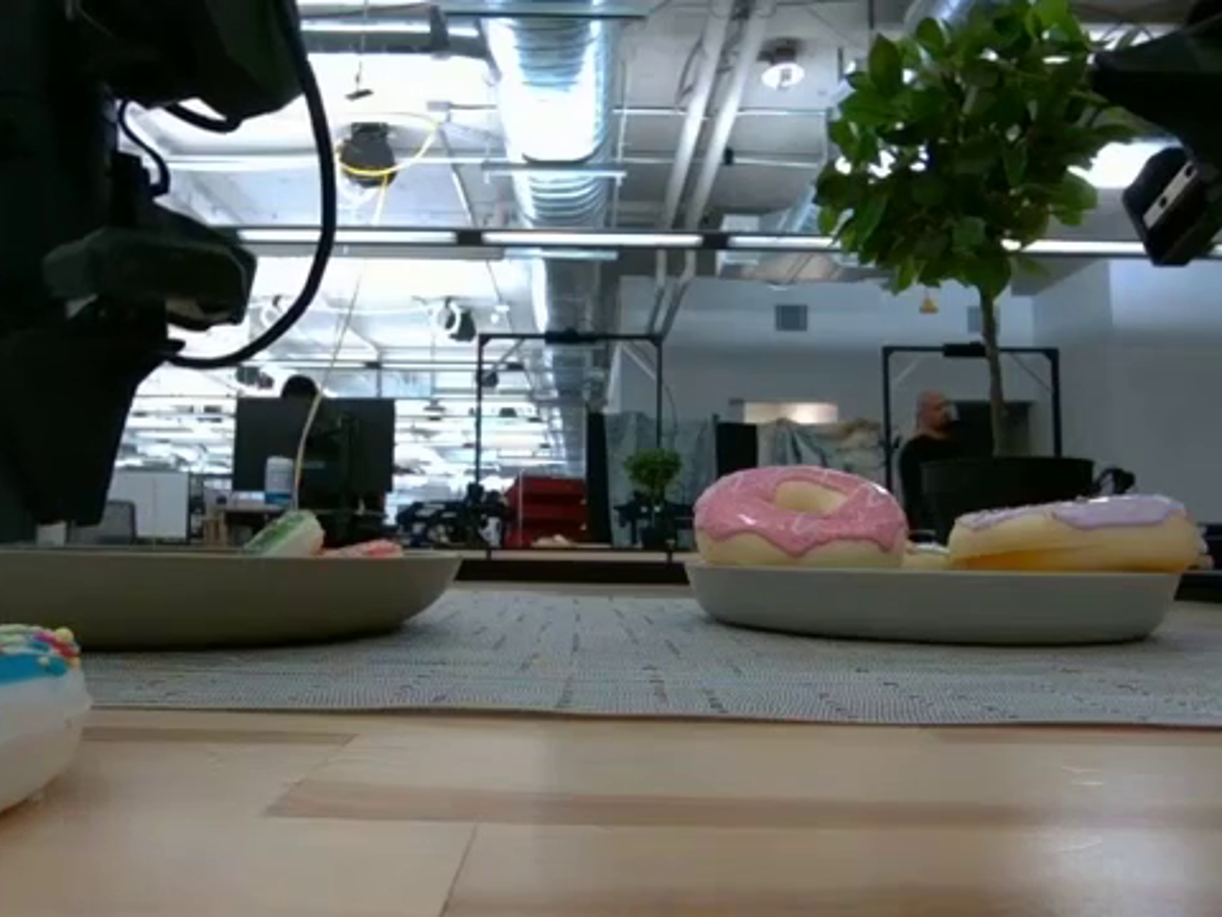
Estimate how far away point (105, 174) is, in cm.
32.1
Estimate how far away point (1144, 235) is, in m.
0.431
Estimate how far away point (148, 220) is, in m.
0.333
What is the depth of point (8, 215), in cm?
29.8
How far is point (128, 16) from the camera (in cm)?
28.2
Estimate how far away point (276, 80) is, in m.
0.308
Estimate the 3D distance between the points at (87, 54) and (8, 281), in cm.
9.6
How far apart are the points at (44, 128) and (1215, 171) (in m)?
0.486
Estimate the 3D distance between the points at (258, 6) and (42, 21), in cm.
8.0
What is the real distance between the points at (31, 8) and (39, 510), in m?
0.188
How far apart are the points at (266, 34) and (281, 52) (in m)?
0.010
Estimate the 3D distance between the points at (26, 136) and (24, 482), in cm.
13.1
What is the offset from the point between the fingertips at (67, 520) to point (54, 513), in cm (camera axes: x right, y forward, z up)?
-1.1, 0.9, 0.2
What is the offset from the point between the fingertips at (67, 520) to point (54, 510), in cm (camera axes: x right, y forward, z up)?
-1.1, 0.9, 0.4
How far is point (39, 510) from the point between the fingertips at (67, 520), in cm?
1.5
